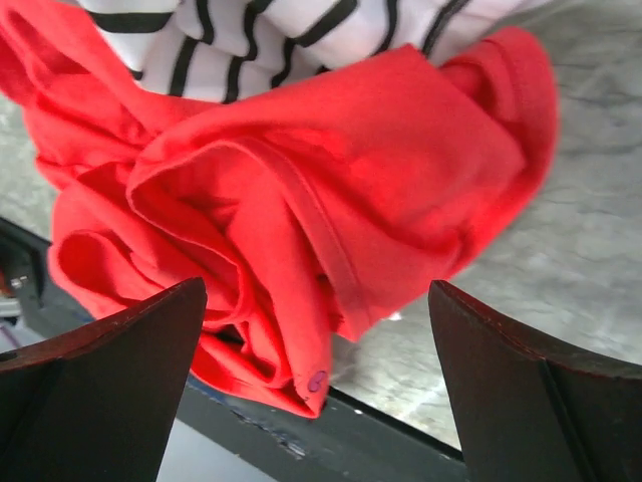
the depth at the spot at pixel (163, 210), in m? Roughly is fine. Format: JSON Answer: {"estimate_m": 0.19}
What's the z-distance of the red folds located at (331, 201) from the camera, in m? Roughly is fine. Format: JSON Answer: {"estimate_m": 0.15}
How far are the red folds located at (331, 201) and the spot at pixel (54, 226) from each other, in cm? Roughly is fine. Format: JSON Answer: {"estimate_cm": 20}
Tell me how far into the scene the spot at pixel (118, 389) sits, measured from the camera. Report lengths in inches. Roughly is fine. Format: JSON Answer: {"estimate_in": 4}
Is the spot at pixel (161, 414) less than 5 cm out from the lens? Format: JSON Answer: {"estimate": false}
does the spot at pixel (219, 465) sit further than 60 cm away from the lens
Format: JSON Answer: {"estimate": false}
